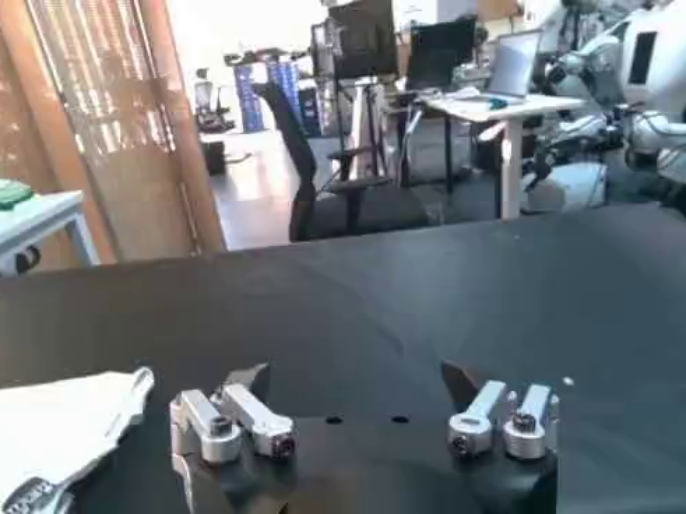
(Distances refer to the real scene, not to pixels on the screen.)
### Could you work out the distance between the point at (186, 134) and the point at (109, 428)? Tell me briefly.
Approximately 2.06 m.

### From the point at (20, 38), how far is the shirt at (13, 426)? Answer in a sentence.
That's roughly 2.40 m.

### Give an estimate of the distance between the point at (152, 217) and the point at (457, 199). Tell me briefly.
About 2.06 m, straight-line.

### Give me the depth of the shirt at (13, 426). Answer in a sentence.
I'd estimate 0.34 m.

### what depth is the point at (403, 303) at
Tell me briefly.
Close to 0.48 m.

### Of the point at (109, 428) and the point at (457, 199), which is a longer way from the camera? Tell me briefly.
Farther: the point at (457, 199)

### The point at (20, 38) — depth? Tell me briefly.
Around 2.06 m.

